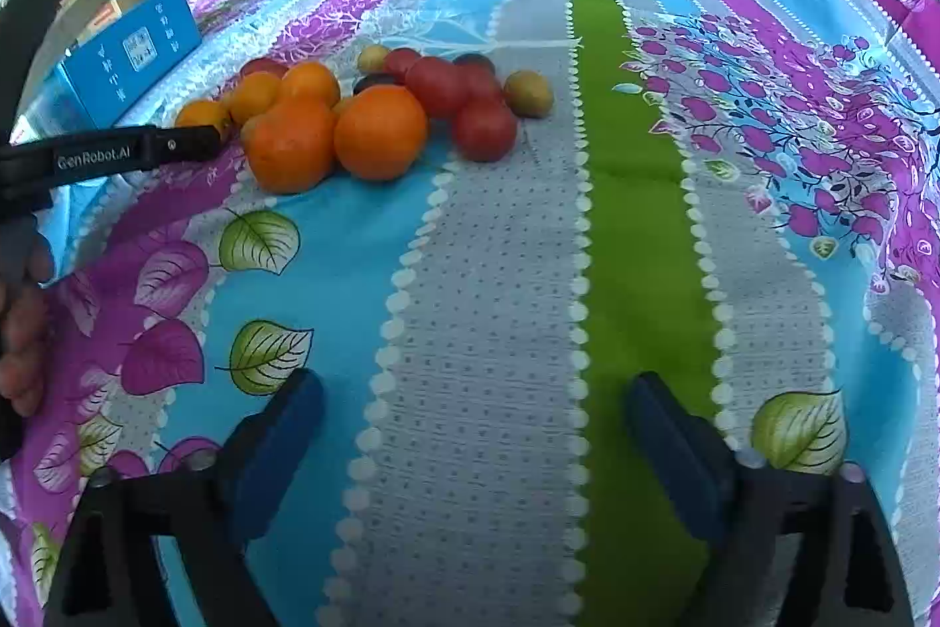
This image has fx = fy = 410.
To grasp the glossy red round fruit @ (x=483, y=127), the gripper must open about 0.027 m.
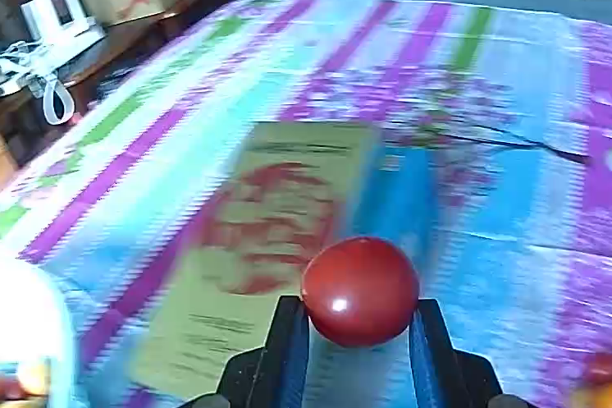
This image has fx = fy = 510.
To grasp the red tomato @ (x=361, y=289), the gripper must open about 0.026 m.
